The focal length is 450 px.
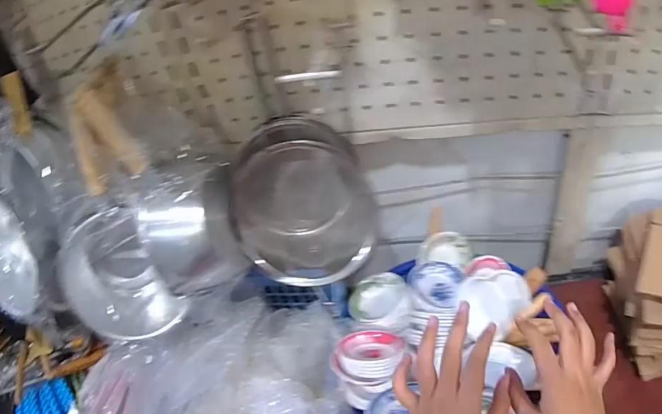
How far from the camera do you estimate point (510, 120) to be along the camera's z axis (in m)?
0.518

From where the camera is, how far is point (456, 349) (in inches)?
14.59

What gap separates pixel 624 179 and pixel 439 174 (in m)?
0.330

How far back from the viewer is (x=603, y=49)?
0.419 meters

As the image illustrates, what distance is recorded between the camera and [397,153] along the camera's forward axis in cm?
63.5

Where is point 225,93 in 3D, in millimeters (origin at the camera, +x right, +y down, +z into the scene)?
(-142, -141, 555)

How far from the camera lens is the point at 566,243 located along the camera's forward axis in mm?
698

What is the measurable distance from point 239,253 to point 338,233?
13.2 centimetres

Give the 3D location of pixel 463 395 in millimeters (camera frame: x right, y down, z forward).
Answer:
(105, 167, 349)

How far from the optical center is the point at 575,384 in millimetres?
335

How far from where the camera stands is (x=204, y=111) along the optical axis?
0.569m

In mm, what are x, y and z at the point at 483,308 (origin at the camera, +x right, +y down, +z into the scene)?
(187, 132, 528)

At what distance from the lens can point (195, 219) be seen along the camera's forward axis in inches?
19.09

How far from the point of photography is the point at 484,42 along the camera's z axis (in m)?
0.448
